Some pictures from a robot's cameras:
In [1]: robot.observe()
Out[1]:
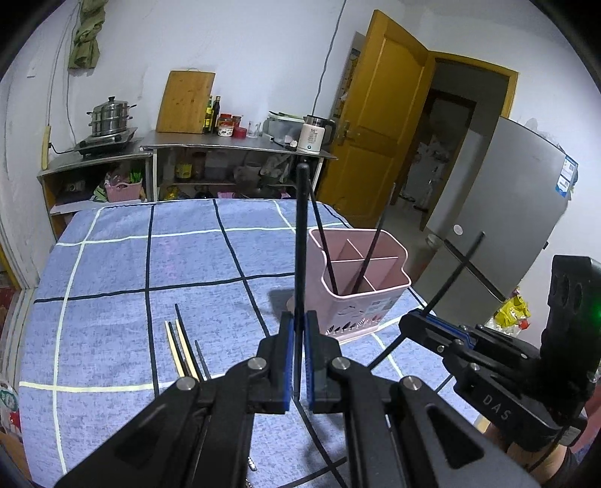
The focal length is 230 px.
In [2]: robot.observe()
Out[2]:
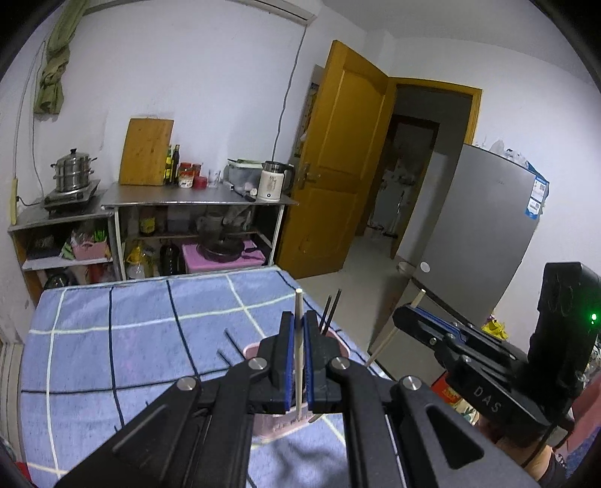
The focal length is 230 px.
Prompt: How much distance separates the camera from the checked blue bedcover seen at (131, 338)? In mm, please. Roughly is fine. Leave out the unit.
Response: 357

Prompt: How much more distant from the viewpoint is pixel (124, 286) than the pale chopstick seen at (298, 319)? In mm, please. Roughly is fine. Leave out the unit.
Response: 343

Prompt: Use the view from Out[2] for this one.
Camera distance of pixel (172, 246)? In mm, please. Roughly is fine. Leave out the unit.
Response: 1459

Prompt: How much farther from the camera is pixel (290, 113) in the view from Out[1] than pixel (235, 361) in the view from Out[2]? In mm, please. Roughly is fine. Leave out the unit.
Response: 1083

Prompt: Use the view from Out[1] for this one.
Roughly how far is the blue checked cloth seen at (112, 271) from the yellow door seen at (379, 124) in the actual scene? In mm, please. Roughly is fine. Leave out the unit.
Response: 1801

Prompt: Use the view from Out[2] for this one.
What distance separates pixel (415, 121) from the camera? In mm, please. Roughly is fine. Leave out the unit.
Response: 2413

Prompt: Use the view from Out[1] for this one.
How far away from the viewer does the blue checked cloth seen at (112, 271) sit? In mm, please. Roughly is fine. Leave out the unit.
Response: 305

